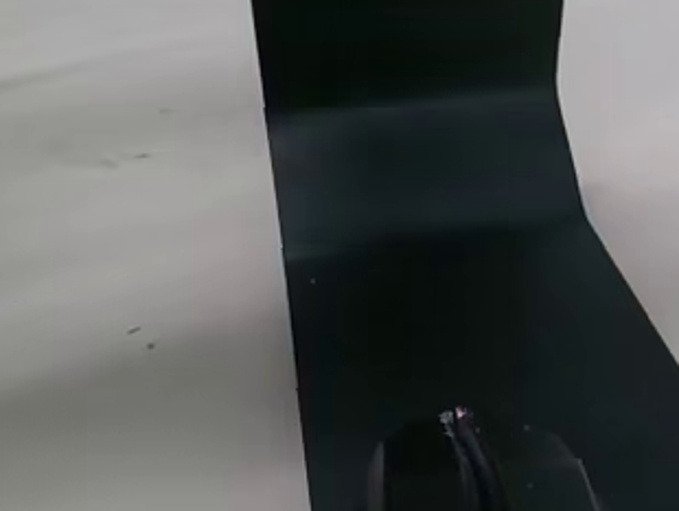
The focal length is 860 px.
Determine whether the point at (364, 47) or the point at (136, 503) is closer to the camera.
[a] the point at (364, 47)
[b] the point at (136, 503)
b
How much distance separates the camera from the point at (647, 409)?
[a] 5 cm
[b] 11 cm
b
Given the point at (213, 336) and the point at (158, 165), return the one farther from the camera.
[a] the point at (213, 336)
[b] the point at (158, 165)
b
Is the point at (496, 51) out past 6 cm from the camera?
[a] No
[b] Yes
b
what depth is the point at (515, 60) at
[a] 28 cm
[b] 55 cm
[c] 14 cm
c
